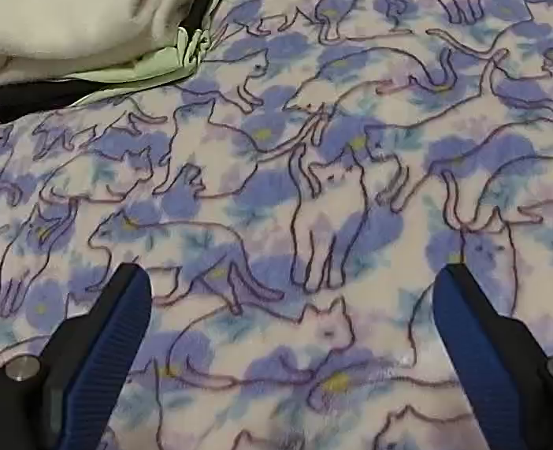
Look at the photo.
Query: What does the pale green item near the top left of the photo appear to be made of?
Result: Fabric
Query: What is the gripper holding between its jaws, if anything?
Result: Nothing
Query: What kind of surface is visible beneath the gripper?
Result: The surface is a soft textile printed with outlined cats and blue-purple flowers.
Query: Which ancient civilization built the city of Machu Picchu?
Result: The Inca
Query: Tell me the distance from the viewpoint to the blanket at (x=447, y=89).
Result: 35.6 centimeters
